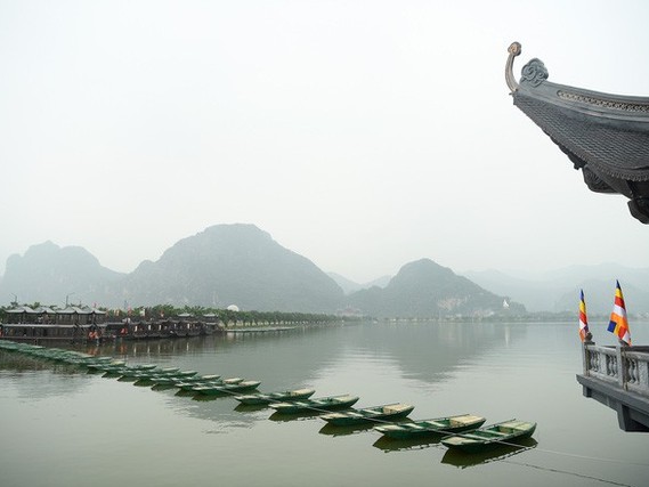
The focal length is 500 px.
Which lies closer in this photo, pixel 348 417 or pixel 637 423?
pixel 637 423

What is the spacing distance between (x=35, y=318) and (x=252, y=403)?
66.8 meters

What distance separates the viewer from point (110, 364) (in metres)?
42.3

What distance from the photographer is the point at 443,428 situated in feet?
63.3

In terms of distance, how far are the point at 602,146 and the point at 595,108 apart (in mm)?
1554

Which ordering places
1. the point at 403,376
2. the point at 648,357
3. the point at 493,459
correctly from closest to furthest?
the point at 648,357, the point at 493,459, the point at 403,376

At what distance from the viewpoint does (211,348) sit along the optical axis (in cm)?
7288

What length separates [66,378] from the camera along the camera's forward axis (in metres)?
37.3

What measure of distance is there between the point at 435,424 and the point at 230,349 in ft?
180

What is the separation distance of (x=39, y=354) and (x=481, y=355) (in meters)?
51.3

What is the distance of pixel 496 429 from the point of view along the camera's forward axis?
19086mm

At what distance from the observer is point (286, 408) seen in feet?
79.0

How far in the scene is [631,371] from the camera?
37.5 feet

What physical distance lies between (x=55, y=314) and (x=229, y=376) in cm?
5123

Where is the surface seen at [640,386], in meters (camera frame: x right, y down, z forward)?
(6.87, 3.10, 10.83)

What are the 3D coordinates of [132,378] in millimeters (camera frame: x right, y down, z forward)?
(-14205, 9988, 37239)

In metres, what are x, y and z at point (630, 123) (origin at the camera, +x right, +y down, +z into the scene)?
(7.61, -2.98, 12.41)

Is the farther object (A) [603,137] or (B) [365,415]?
(B) [365,415]

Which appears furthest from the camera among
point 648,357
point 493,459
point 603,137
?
point 493,459

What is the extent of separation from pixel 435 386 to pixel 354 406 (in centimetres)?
1066

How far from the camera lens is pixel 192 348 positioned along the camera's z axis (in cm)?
7290

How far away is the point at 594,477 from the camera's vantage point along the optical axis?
16691 millimetres

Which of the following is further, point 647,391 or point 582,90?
point 582,90
